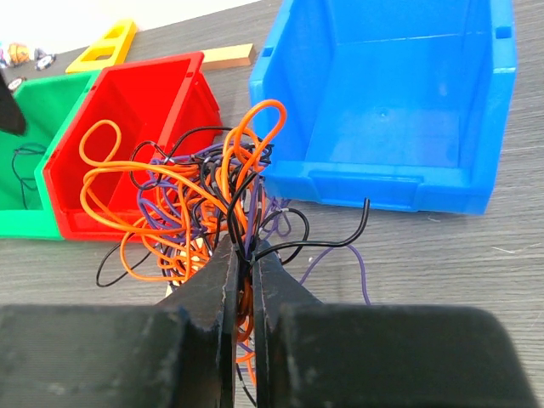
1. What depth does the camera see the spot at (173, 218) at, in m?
0.160
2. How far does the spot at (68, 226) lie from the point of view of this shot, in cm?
31.9
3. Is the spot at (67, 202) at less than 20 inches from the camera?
Yes.
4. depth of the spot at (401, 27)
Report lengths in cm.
38.2
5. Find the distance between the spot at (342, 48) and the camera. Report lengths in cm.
41.1
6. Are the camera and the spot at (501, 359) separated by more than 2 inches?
No.
